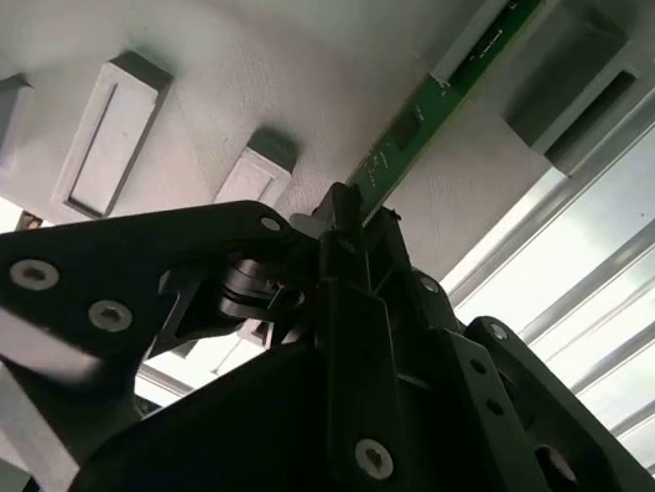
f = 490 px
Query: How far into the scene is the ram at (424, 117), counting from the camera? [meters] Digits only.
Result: 0.143
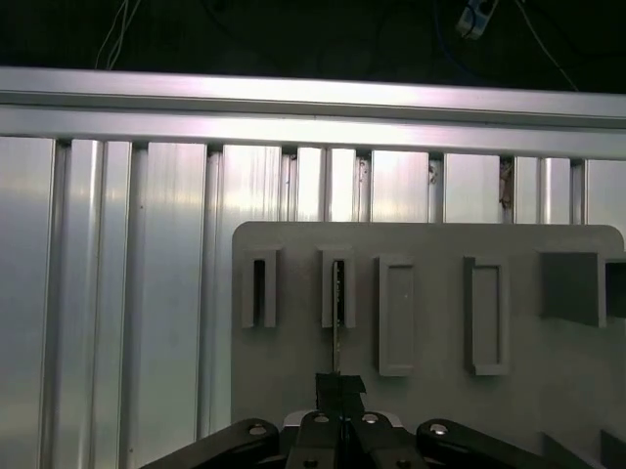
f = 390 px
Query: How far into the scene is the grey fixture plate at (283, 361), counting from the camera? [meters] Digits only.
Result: 0.197
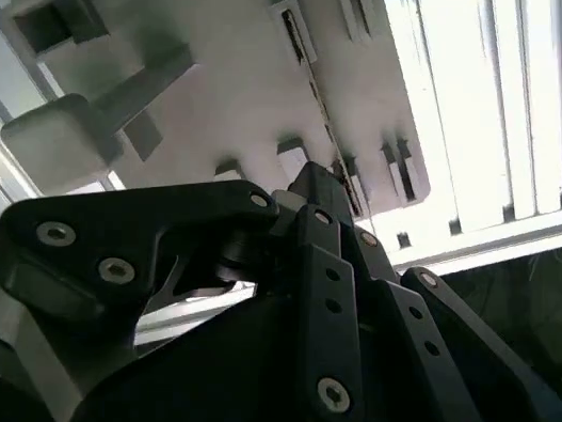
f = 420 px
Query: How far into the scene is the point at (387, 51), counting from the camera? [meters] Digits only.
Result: 0.250
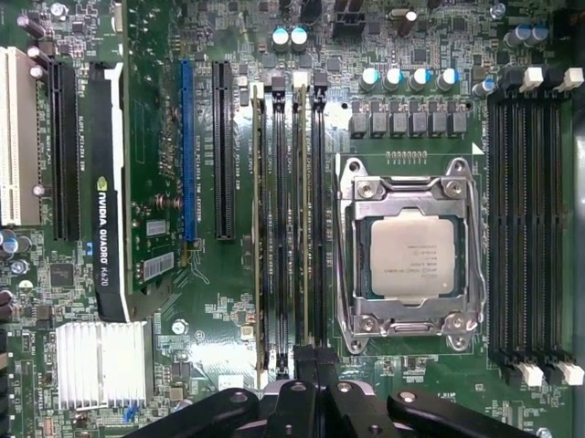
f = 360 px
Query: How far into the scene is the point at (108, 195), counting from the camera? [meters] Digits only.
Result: 0.119
